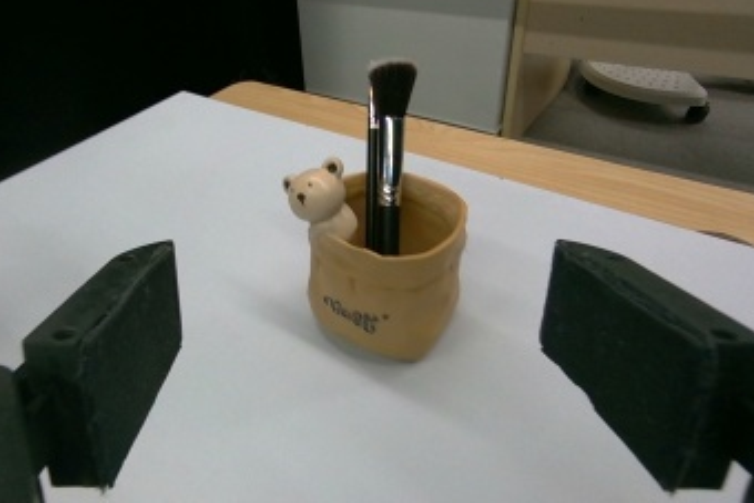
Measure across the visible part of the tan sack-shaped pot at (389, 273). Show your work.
True size ≈ 7.2 cm
Opposite edges: (312, 255), (457, 273)
Apparent size = sqrt((457 - 312)^2 + (273 - 255)^2) = 146 px
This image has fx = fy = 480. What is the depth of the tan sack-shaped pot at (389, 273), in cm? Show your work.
Depth = focal length * true size / apparent size = 480 * 7.2 / 146 = 23.7 cm
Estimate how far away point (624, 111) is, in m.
1.628
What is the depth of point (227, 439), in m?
0.236
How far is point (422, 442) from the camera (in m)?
0.224
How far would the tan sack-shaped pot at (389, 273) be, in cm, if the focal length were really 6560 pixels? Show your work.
Depth = focal length * true size / apparent size = 6560 * 7.2 / 146 = 323.5 cm
